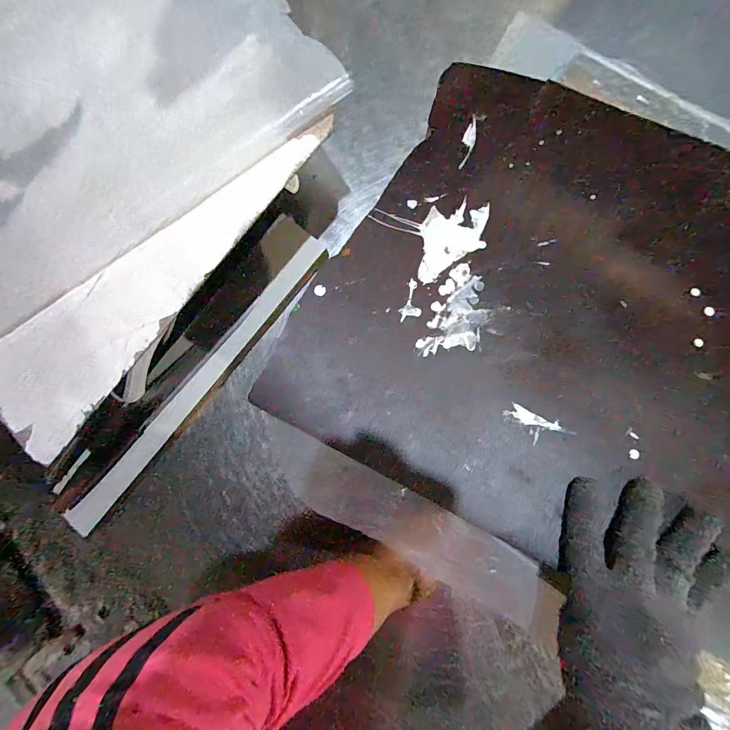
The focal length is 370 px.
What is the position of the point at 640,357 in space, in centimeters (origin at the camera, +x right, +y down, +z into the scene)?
(23.1, -0.6, 30.7)

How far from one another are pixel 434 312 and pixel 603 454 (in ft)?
0.582

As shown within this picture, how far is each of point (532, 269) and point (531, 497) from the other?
19.8 cm

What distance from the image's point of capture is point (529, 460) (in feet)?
0.965

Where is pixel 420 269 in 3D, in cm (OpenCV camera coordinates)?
(5.1, -8.7, 33.7)

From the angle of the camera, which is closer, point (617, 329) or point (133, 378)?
point (617, 329)

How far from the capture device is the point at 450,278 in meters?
0.335

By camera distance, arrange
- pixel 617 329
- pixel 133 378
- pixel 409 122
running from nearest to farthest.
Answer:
pixel 617 329, pixel 133 378, pixel 409 122

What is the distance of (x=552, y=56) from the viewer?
38.2 centimetres

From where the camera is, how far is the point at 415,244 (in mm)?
342

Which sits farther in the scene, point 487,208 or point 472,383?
point 487,208

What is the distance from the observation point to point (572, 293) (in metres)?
0.328

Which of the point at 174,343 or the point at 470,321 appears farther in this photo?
the point at 174,343

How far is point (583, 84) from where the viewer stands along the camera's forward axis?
1.218 ft

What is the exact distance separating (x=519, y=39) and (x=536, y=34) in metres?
0.019

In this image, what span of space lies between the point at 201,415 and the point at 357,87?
44.5cm

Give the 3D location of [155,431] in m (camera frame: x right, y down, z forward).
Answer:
(-0.251, 0.080, 0.439)

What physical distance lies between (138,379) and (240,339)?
0.403 feet

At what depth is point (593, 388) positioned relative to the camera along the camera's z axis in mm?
304

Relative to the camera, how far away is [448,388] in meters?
0.315

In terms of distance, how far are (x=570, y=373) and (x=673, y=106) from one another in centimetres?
29.8

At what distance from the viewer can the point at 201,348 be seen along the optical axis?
0.433 m

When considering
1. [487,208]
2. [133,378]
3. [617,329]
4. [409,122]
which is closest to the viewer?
[617,329]
